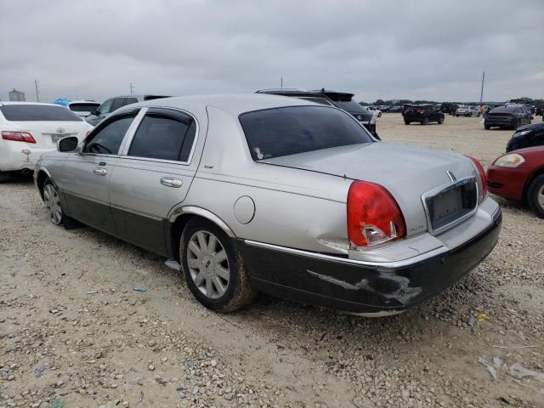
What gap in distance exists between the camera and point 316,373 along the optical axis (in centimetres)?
247

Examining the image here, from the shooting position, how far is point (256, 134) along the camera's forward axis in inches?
118

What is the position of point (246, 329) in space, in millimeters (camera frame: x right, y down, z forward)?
(-176, 849, 2924)

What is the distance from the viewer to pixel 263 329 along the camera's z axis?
2930mm

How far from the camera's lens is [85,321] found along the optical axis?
302 cm

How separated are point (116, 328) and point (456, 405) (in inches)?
84.2

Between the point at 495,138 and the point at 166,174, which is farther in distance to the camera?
the point at 495,138

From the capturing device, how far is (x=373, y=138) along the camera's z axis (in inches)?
148

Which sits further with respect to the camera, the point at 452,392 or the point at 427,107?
the point at 427,107

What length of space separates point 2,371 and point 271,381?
61.4 inches

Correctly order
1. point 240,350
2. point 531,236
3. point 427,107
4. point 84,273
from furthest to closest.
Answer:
1. point 427,107
2. point 531,236
3. point 84,273
4. point 240,350

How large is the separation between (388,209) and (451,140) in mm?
15808

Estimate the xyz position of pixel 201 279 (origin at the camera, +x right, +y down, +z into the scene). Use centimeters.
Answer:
(-51, 55, 315)

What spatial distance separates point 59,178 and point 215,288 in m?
2.66

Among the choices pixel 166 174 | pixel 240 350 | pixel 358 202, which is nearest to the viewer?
pixel 358 202

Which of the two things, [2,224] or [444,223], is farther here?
[2,224]

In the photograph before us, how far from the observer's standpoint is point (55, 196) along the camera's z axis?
5051 millimetres

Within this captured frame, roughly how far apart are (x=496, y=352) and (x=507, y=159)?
3.71 m

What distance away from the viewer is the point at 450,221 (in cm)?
267

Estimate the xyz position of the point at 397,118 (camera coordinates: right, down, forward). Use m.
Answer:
(12.59, -8.58, 43.38)

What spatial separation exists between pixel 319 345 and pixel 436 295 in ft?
2.59

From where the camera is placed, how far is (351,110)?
33.4ft

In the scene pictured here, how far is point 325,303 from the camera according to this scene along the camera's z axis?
8.03 ft
